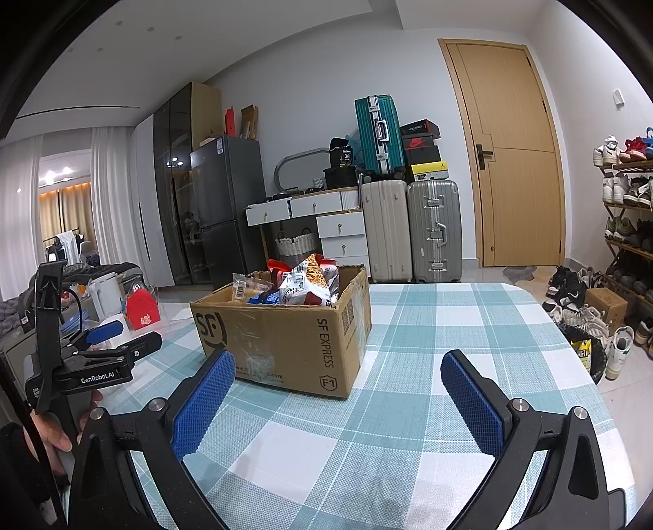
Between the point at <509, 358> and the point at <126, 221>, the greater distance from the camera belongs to the point at <126, 221>.
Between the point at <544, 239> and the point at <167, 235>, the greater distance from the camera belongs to the point at <167, 235>.
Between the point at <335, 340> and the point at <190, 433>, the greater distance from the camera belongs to the point at <335, 340>.
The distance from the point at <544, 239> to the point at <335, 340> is 2891 millimetres.
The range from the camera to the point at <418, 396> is 248 millimetres.
